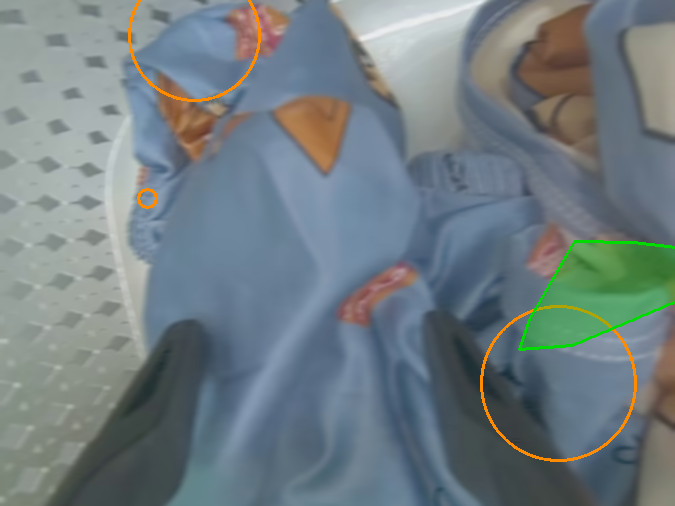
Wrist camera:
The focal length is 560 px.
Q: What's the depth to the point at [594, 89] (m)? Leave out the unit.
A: 0.101
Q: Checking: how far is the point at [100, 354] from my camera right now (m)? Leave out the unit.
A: 0.150
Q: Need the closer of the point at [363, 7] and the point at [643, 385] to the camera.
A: point at [643, 385]
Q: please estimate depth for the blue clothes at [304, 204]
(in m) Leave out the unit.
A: 0.094
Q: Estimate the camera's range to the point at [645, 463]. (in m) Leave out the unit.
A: 0.103
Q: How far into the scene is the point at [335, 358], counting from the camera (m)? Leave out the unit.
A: 0.101
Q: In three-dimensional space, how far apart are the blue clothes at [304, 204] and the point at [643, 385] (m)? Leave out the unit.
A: 0.065
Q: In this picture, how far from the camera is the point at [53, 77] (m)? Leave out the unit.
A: 0.121
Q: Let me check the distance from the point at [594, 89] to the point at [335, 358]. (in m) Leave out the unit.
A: 0.066
